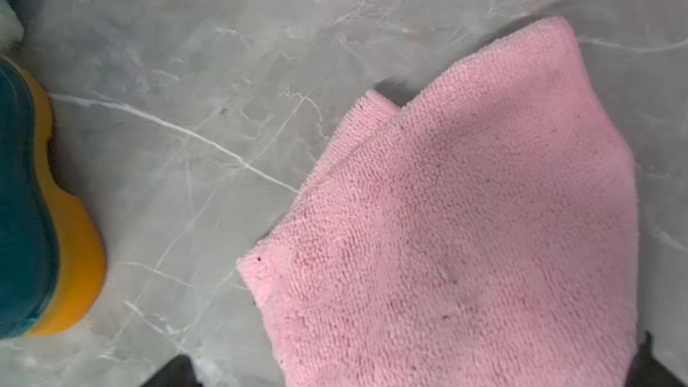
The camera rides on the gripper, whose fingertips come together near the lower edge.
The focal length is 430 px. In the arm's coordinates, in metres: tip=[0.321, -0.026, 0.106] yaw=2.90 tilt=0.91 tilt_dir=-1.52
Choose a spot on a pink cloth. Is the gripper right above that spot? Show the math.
Pink cloth: pixel (440, 278)
Going straight down, the gripper lands at: (464, 358)
Gap right in the image: about -0.006 m
Gap up in the image: about 0.026 m
Image right, in the arm's axes = (cos(yaw), sin(yaw)) = (cos(2.90), sin(2.90)) = (-0.971, 0.239)
Image up, in the arm's axes = (-sin(yaw), cos(yaw)) = (-0.239, -0.971)
Move = gap right * image right + gap up * image up = -0.006 * (-0.971, 0.239) + 0.026 * (-0.239, -0.971) = (0.000, -0.027) m
Target = tip + move = (0.321, -0.026) + (0.000, -0.027) = (0.321, -0.053) m
Distance to move = sqrt(0.000^2 + (-0.027)^2) = 0.027 m
Lined up (within 0.02 m)? 0.027 >= 0.02, so no
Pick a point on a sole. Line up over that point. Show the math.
Sole: pixel (78, 241)
Going straight down, the gripper lands at: (464, 358)
Gap right in the image: about -0.222 m
Gap up in the image: about 0.050 m
Image right, in the arm's axes = (cos(yaw), sin(yaw)) = (cos(2.90), sin(2.90)) = (-0.971, 0.239)
Image up, in the arm's axes = (-sin(yaw), cos(yaw)) = (-0.239, -0.971)
Move = gap right * image right + gap up * image up = -0.222 * (-0.971, 0.239) + 0.050 * (-0.239, -0.971) = (0.204, -0.102) m
Target = tip + move = (0.321, -0.026) + (0.204, -0.102) = (0.525, -0.128) m
Distance to move = sqrt(0.204^2 + (-0.102)^2) = 0.228 m
Lined up to begin with (within 0.02 m)? 0.228 >= 0.02, so no
